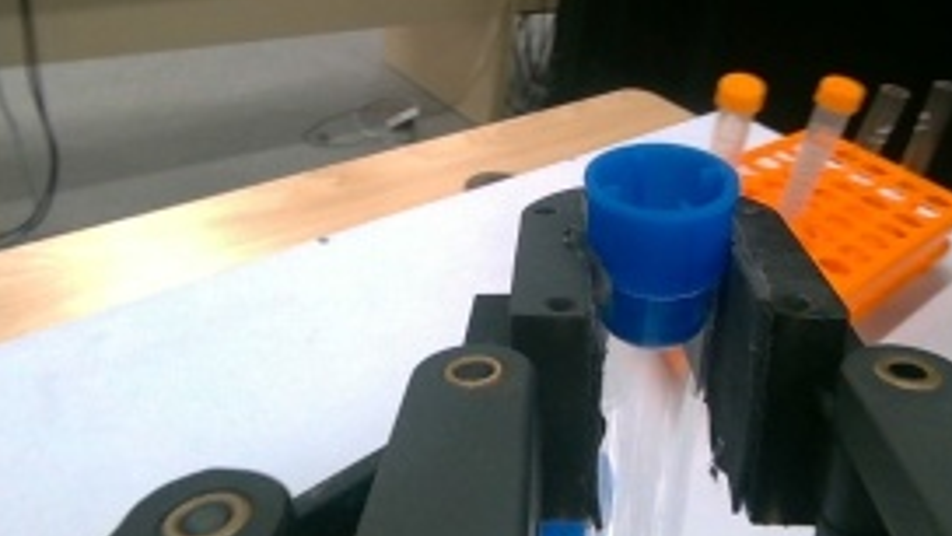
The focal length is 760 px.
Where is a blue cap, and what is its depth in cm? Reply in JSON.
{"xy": [663, 183], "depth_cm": 10.7}
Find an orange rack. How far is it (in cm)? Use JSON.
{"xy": [880, 218], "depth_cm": 44.6}
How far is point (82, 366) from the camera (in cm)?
32.7
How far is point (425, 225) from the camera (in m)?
0.46
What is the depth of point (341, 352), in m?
0.36
